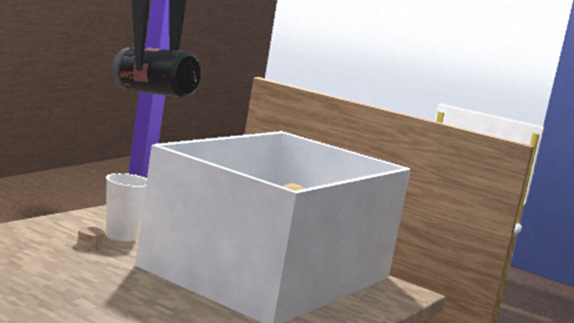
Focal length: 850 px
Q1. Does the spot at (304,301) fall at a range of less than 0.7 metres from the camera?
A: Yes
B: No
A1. B

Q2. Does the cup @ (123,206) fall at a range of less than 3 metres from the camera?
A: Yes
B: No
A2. A

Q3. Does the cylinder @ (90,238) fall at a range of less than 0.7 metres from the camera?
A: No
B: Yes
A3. A

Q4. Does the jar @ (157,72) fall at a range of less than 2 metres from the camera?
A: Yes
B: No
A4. A

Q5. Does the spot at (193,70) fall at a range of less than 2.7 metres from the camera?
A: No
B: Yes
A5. B

